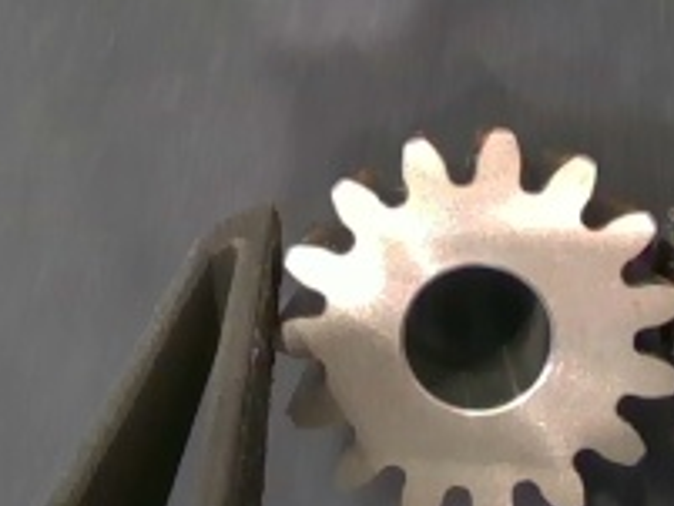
Input: Judging from the image, how far is the surface at 333,393 from the surface at 333,236? Round it.
Output: around 2 centimeters
Input: Please report how much more distance separates the camera from the surface at 269,45 than from the surface at 165,387. Round it.
Output: around 5 centimeters
Input: how far the surface at 165,387 from the surface at 269,45
Round it.
Output: around 6 centimeters
Input: Tell me how far into the scene the surface at 236,95 sits, measured from the camera. Round it.
Output: around 15 centimeters
